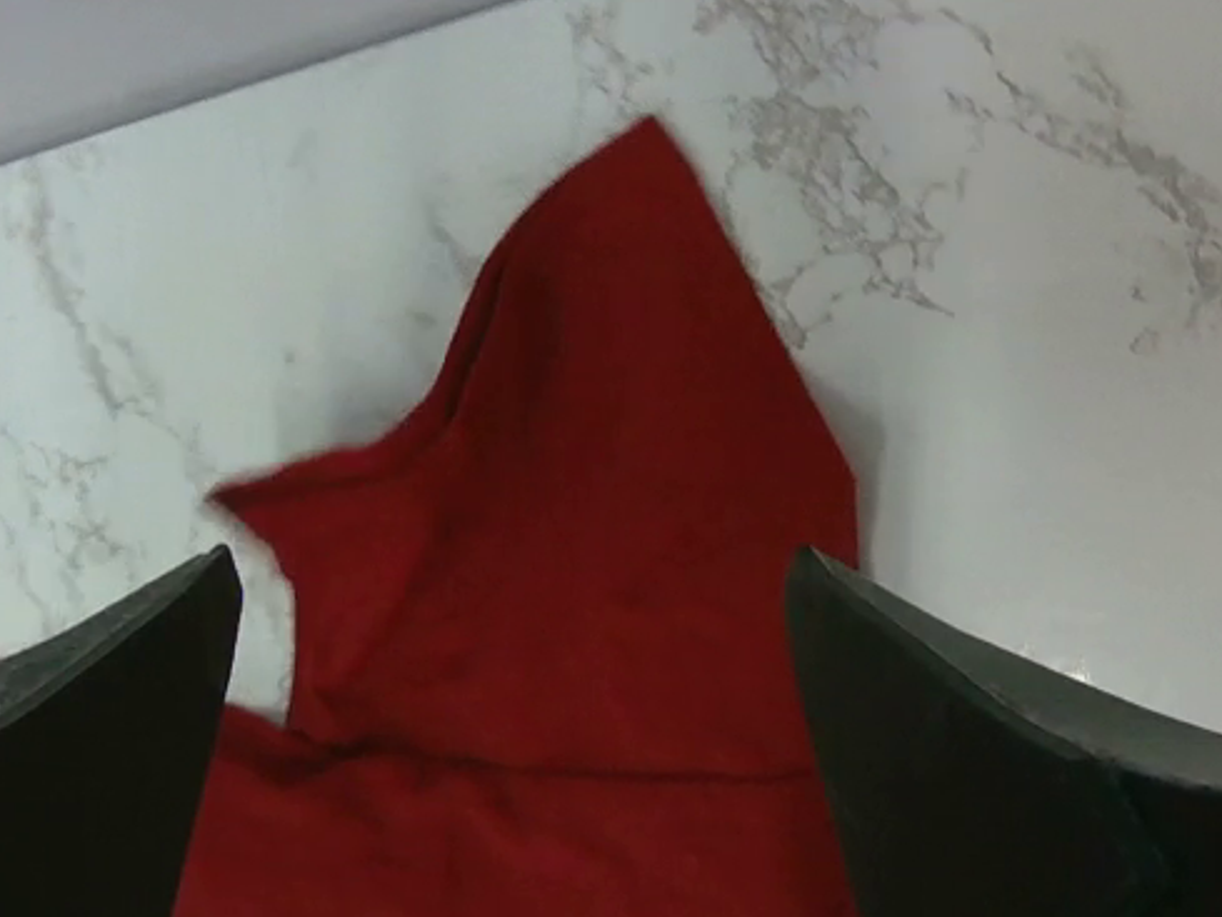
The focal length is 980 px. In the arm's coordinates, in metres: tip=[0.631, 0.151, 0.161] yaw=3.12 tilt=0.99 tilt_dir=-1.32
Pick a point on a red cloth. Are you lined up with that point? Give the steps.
Red cloth: at (533, 815)
Spot straight below the gripper: (683, 550)
Error right in the picture ≈ -0.046 m
Error up in the picture ≈ -0.078 m
Picture right, in the arm's axes = (cos(yaw), sin(yaw)) = (cos(3.12), sin(3.12)) = (-1.000, 0.022)
Picture up, in the arm's axes = (-sin(yaw), cos(yaw)) = (-0.022, -1.000)
Move = error right × picture right + error up × picture up = -0.046 × (-1.000, 0.022) + (-0.078) × (-0.022, -1.000) = (0.048, 0.077) m
New position = tip + move = (0.631, 0.151) + (0.048, 0.077) = (0.679, 0.228) m
Length of the move = √(0.048² + 0.077²) = 0.091 m
Lined up (within 0.02 m)? 0.091 ≥ 0.02, so no
